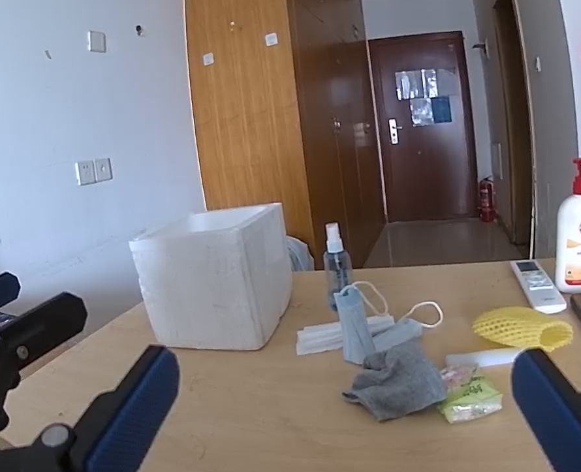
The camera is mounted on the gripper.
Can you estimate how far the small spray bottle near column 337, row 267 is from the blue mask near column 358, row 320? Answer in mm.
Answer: 170
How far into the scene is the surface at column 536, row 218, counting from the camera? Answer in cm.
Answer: 215.0
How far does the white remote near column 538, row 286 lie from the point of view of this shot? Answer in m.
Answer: 0.483
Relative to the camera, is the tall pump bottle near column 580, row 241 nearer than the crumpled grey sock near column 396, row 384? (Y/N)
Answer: N
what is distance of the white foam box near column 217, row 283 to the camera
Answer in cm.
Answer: 49.0
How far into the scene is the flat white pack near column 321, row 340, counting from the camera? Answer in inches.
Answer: 18.9
